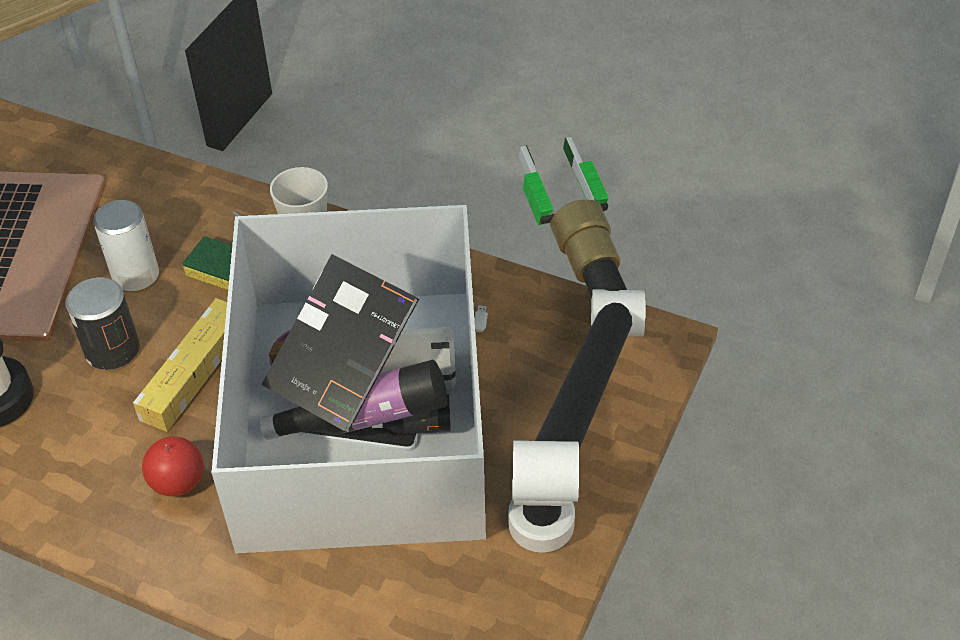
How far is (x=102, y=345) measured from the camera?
1753 mm

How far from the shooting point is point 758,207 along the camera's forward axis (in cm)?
301.2

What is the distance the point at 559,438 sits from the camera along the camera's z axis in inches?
54.13

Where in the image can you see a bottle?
[378,406]

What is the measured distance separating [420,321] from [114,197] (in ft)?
1.741

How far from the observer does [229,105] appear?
3120 mm

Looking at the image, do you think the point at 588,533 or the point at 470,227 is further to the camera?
the point at 470,227

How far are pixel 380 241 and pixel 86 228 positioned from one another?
47.5cm

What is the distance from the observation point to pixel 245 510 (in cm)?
154.0

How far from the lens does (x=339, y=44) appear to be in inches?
134.69

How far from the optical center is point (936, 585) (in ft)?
7.822

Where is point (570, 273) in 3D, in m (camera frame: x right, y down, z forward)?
(0.194, -0.100, 2.890)

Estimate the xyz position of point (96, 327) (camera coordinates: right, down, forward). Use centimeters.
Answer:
(-49.2, 1.0, 172.6)

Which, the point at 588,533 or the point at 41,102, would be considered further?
the point at 41,102

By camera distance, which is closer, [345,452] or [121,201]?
[345,452]

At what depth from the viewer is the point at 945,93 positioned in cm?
325.7

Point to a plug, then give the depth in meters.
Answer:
[480, 318], 1.834 meters

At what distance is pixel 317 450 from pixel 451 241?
33.0cm

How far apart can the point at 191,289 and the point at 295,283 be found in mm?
162
